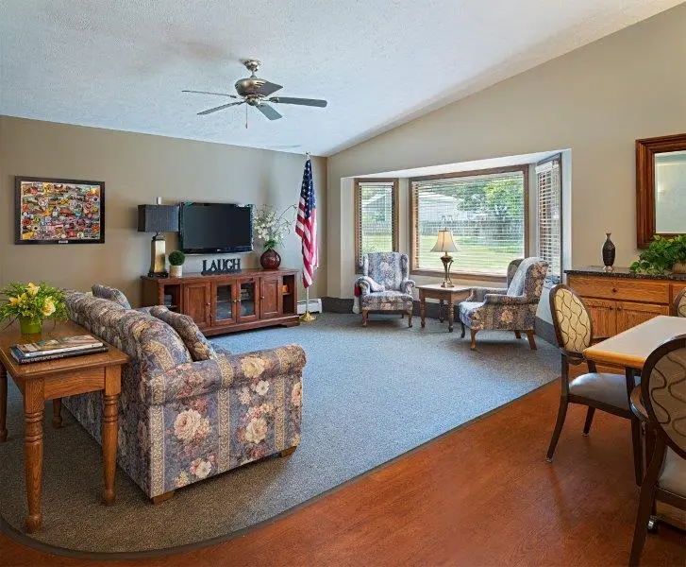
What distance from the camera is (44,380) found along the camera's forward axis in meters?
2.19

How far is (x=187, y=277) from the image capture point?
6.02m

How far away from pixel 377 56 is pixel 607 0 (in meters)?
2.03

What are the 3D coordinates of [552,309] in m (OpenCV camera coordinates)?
(1.23, 0.15, 2.99)

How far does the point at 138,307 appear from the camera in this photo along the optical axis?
611 centimetres

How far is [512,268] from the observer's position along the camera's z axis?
6.25 meters

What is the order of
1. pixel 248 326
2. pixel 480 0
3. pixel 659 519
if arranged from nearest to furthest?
pixel 659 519
pixel 480 0
pixel 248 326

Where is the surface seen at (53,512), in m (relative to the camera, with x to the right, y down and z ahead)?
(-1.34, 1.06, 2.36)

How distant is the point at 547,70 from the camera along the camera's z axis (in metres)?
5.58

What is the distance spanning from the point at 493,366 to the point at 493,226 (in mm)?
2789

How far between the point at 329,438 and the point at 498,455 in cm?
102

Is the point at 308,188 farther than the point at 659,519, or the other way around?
the point at 308,188

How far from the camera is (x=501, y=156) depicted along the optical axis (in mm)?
6078

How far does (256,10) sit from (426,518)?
354cm

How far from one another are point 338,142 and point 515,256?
297cm

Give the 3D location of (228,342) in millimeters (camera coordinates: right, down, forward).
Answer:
(-1351, 698, 6027)

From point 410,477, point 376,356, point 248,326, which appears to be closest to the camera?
point 410,477

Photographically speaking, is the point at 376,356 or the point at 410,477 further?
the point at 376,356

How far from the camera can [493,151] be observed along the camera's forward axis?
614 centimetres

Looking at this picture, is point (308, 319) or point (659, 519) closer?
point (659, 519)

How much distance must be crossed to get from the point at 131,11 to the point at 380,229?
503cm

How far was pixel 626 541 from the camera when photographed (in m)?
2.11

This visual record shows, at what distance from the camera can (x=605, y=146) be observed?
5188 millimetres
